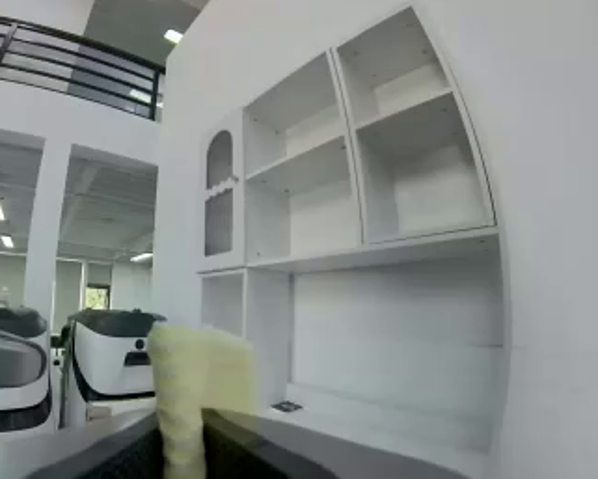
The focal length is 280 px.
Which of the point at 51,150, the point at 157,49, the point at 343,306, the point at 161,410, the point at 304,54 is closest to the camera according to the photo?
the point at 161,410

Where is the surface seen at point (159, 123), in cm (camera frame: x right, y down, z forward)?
(-121.4, -112.3, 232.6)

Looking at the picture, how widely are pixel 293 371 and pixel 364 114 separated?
0.919m

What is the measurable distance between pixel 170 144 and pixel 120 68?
48.11 inches

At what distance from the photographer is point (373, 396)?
2.801 ft

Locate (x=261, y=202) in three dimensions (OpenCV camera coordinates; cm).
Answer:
(-13.3, -14.0, 105.6)

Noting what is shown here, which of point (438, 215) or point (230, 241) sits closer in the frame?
point (438, 215)

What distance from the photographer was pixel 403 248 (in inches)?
27.11

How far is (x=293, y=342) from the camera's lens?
107.8 cm

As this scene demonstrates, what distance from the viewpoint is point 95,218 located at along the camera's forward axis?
10.445 ft

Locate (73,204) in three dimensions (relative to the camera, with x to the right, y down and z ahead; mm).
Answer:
(-2787, -551, 2801)

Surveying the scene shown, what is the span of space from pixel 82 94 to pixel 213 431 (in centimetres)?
311.7

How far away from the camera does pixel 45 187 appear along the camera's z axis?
1.443 metres

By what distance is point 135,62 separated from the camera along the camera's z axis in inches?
95.50

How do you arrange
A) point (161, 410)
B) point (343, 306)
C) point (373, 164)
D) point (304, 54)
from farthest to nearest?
point (304, 54) > point (343, 306) > point (373, 164) > point (161, 410)

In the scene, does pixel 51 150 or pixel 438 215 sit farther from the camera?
pixel 51 150

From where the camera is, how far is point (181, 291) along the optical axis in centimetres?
168.0

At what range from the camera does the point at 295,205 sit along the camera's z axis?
1176 millimetres

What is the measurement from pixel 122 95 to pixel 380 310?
2.868m

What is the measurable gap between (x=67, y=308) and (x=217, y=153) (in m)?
3.678

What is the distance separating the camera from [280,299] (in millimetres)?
1053

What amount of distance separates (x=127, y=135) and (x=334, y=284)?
2126 millimetres

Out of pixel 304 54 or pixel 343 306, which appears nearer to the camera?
pixel 343 306
